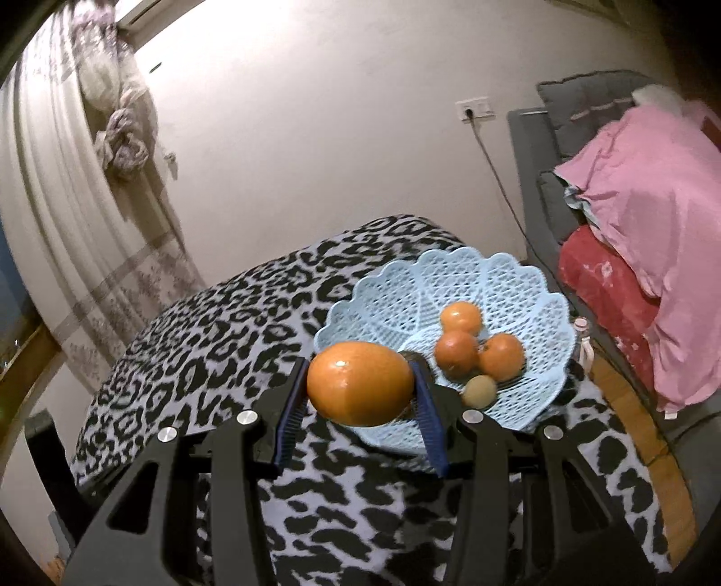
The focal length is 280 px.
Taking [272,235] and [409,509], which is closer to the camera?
[409,509]

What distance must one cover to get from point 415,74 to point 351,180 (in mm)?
573

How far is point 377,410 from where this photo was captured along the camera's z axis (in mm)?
96

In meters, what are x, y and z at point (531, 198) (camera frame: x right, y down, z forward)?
(0.830, -0.463, 1.069)

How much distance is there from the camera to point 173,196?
3.586ft

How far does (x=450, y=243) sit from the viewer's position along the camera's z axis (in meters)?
0.42

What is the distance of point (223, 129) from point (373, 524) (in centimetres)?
135.0

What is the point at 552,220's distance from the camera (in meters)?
0.99

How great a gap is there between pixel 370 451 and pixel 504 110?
1.41m

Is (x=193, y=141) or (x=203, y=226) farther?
(x=203, y=226)

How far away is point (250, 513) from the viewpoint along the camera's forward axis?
0.140 feet

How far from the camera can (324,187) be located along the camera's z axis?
1137 millimetres

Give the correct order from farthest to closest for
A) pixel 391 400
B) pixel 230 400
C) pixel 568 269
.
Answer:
pixel 568 269 → pixel 230 400 → pixel 391 400

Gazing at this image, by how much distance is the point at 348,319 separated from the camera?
0.28 meters

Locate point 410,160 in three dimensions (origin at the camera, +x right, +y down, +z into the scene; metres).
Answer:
(0.229, -0.586, 1.084)

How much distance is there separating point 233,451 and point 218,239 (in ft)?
4.52

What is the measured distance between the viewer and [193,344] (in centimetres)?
41.4

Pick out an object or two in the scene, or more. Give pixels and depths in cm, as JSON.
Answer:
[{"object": "blue basket", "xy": [532, 288], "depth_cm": 21.9}]
